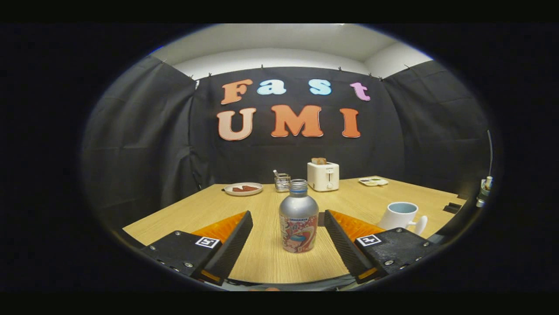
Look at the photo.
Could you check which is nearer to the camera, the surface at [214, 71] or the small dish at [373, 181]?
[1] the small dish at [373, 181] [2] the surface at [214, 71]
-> [1] the small dish at [373, 181]
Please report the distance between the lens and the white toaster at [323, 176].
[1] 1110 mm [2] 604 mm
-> [2] 604 mm
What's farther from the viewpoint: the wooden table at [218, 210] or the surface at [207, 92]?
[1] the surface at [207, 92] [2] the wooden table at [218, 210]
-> [1] the surface at [207, 92]
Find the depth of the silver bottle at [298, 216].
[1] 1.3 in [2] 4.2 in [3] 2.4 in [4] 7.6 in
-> [4] 7.6 in
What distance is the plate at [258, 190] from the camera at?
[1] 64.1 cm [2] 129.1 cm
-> [1] 64.1 cm
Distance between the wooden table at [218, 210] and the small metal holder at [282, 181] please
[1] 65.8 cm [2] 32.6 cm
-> [2] 32.6 cm
